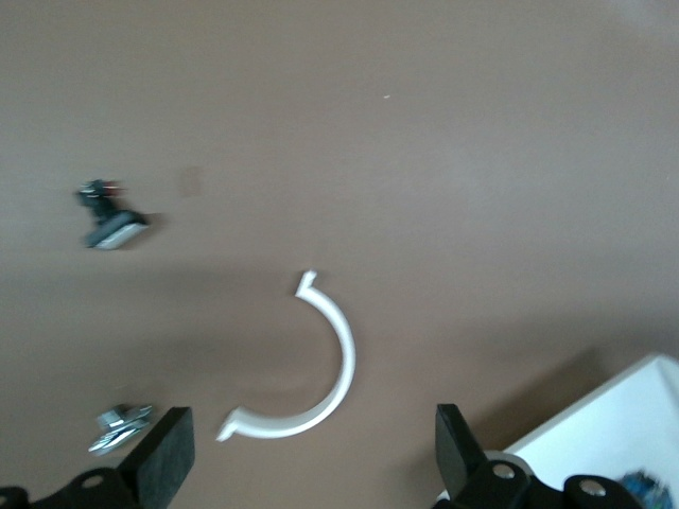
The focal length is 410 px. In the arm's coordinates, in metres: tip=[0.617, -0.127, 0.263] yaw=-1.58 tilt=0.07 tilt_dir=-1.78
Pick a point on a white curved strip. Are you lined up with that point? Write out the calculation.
White curved strip: at (246, 423)
Going straight down, the gripper lands at: (315, 296)
Gap right in the image ≈ -0.074 m
Gap up in the image ≈ -0.131 m
Image right, in the arm's axes = (cos(yaw), sin(yaw)) = (cos(-1.58), sin(-1.58)) = (-0.009, -1.000)
Image up, in the arm's axes = (-sin(yaw), cos(yaw)) = (1.000, -0.009)
Move = gap right × image right + gap up × image up = -0.074 × (-0.009, -1.000) + (-0.131) × (1.000, -0.009) = (-0.130, 0.075) m
Goal = tip + move = (0.617, -0.127) + (-0.130, 0.075) = (0.487, -0.052) m
Distance to move = √((-0.130)² + 0.075²) = 0.150 m
Lined up (within 0.02 m)? 0.150 ≥ 0.02, so no
